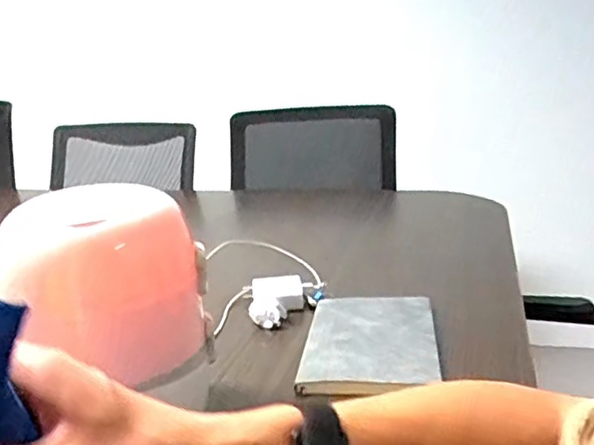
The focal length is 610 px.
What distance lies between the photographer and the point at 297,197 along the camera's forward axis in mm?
1427

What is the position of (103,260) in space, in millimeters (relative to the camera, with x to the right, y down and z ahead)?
(-156, 31, 493)

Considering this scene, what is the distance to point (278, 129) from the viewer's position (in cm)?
167.7

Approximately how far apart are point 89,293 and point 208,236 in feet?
3.772

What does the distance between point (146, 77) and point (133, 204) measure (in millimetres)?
1287

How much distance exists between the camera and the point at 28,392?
0.275m

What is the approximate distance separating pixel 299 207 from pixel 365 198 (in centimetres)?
15.6

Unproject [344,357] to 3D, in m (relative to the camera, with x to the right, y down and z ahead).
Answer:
(0.051, 0.143, 0.650)

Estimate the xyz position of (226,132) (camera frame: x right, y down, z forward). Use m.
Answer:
(-0.202, -0.256, 1.745)

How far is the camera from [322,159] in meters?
1.663

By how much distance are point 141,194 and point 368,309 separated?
336 millimetres

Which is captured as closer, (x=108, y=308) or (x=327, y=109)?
(x=108, y=308)

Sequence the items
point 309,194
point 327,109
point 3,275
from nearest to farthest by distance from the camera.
point 3,275, point 309,194, point 327,109

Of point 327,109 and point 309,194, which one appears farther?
point 327,109

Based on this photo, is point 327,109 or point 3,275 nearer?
point 3,275

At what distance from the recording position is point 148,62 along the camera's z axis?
5.482 ft

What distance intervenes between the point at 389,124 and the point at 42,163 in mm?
992

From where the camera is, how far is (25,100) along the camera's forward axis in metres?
1.816

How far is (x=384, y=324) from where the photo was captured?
711 millimetres

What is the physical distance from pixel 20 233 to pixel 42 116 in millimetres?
1470

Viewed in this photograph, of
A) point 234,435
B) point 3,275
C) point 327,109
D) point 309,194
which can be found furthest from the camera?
point 327,109

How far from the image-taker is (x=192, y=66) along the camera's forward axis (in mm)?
1627

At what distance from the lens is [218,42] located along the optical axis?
150.0 centimetres
